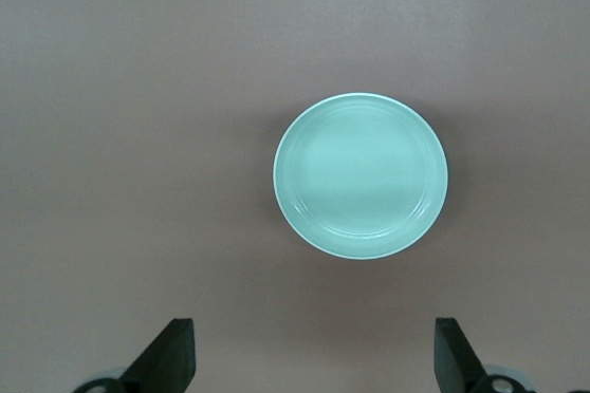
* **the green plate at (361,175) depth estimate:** 48.4 cm
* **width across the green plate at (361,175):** 19.5 cm
